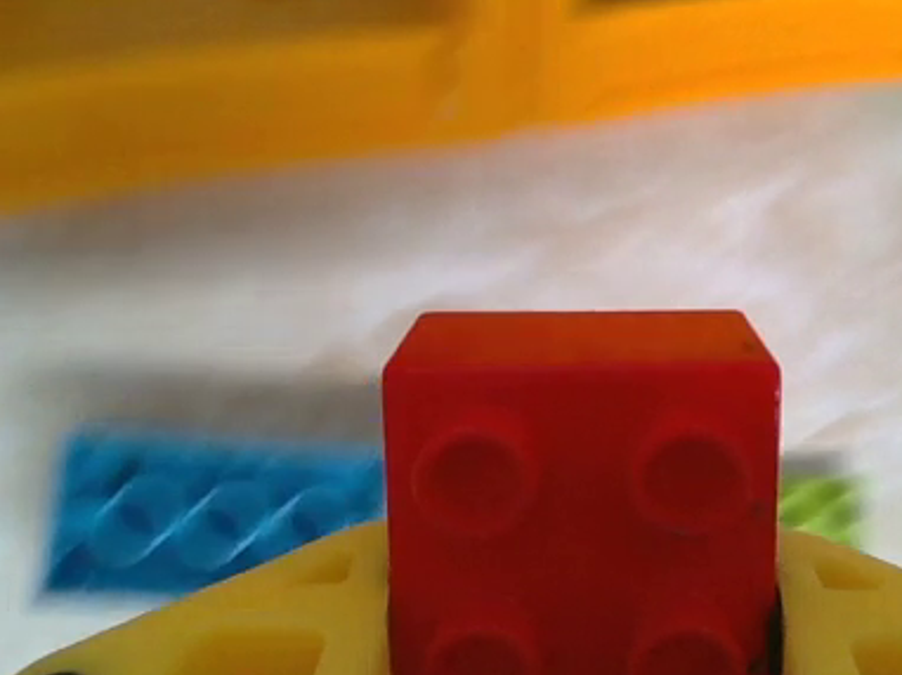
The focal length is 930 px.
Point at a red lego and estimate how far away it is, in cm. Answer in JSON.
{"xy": [582, 459], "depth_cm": 7.3}
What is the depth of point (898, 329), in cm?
25.5
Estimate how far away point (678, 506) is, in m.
0.07
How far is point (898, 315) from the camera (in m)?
0.26
